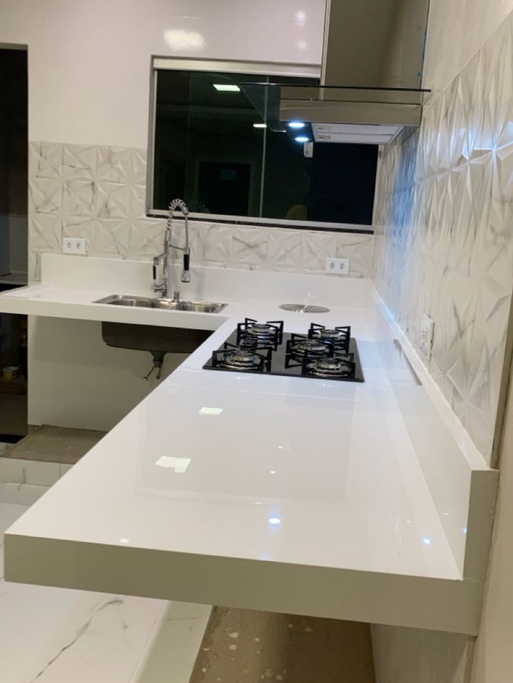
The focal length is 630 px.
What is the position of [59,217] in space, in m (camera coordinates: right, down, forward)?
(-0.98, -0.62, 3.16)

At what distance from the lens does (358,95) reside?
1750 millimetres

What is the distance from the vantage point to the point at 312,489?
3.28ft

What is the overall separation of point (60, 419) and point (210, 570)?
269 cm

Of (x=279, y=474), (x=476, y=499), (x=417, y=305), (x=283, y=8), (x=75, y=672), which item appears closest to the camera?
(x=476, y=499)

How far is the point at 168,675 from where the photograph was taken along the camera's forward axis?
1721 mm

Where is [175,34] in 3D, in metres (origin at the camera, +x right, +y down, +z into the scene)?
(-0.38, -1.42, 2.95)

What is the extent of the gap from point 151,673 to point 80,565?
1.12 m

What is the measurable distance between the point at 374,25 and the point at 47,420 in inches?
96.3

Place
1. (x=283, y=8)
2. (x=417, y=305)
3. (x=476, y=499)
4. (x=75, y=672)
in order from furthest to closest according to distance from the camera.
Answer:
(x=283, y=8)
(x=75, y=672)
(x=417, y=305)
(x=476, y=499)

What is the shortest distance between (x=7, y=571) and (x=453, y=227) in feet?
2.84

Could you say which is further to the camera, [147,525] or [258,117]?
[258,117]

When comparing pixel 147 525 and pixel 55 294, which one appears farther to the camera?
pixel 55 294

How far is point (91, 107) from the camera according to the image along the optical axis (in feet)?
9.99

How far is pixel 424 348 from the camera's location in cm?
127

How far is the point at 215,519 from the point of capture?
34.7 inches

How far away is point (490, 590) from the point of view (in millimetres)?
748

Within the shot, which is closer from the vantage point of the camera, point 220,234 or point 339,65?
point 339,65

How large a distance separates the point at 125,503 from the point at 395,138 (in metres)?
1.64

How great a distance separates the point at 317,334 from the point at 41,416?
1.81 m

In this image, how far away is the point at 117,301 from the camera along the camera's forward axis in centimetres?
307

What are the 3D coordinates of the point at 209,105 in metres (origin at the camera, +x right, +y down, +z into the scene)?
(-0.23, -1.16, 3.12)

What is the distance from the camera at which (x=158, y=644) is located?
1.86 metres
